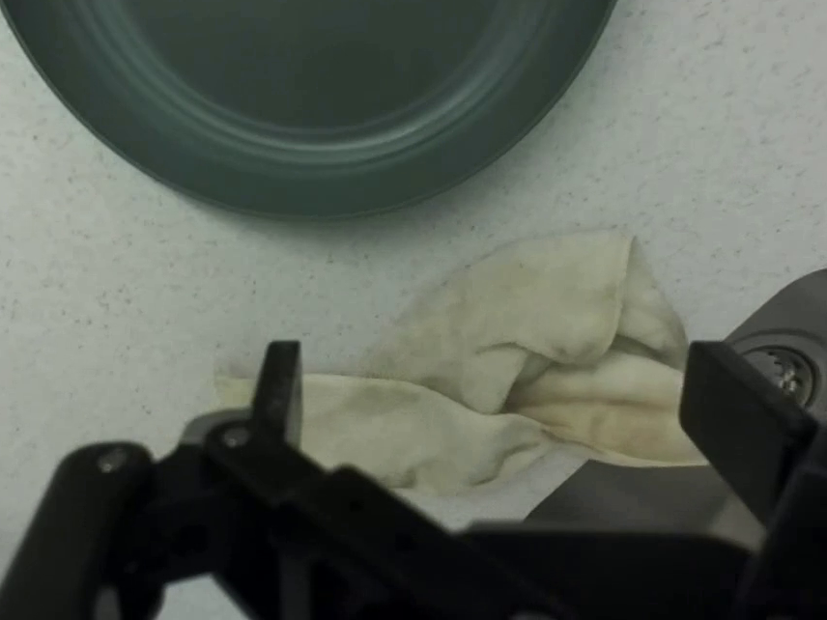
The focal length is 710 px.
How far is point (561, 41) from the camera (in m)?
0.29
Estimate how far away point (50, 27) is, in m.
0.29
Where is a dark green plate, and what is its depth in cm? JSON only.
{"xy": [307, 66], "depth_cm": 31.4}
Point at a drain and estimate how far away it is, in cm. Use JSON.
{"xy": [780, 362], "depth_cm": 37.6}
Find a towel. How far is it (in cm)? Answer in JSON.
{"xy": [527, 362], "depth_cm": 33.9}
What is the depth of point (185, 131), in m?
0.32
